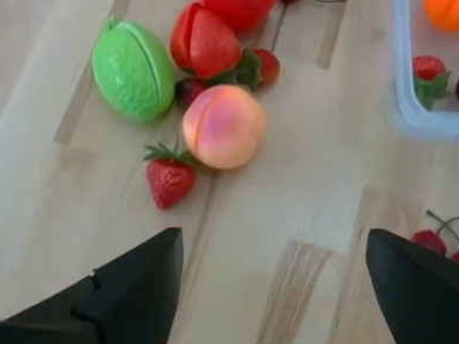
fingertips → the strawberry at <170, 180>	14.8 cm
